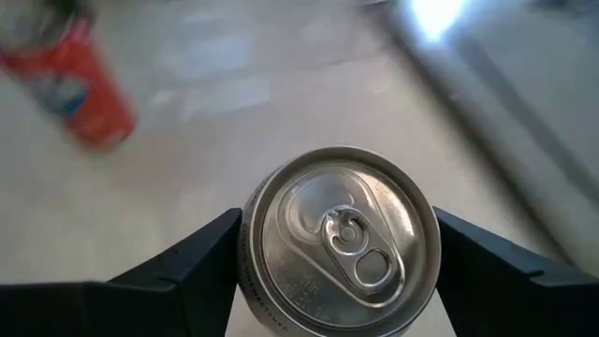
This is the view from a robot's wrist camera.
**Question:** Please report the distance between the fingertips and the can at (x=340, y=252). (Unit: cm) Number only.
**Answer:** 2.7

